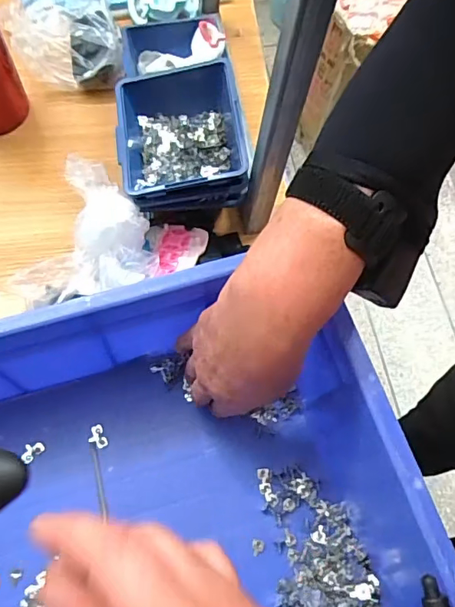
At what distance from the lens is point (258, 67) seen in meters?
0.698

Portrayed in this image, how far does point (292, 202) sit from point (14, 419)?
0.341m

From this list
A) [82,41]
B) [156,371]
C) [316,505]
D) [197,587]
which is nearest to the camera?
[197,587]

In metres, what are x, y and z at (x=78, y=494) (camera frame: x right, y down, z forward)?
(-0.141, 0.181, 0.442)

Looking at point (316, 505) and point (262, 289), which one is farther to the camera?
point (316, 505)

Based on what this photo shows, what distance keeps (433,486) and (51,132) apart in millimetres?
1207

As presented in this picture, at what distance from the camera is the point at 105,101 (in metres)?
0.654

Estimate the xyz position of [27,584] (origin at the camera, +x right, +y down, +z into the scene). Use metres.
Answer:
(-0.177, 0.248, 0.406)

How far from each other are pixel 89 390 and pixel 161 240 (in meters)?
0.182

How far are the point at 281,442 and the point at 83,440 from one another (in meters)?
0.193

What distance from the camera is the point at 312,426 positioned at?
0.474m

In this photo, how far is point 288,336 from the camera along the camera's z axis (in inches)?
11.82

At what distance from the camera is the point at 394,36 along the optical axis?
12.10 inches

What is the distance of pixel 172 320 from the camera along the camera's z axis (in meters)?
0.416

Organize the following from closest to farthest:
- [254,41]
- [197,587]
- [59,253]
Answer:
1. [197,587]
2. [59,253]
3. [254,41]

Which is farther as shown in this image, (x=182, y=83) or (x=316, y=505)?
(x=182, y=83)

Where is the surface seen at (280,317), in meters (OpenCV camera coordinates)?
(0.031, 0.009, 0.295)

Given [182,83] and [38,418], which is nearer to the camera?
[38,418]

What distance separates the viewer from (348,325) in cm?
35.8

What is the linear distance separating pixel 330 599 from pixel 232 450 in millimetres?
147

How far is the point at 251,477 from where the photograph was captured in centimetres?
45.5

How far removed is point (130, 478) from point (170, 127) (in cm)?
37.5

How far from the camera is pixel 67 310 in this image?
35.0cm
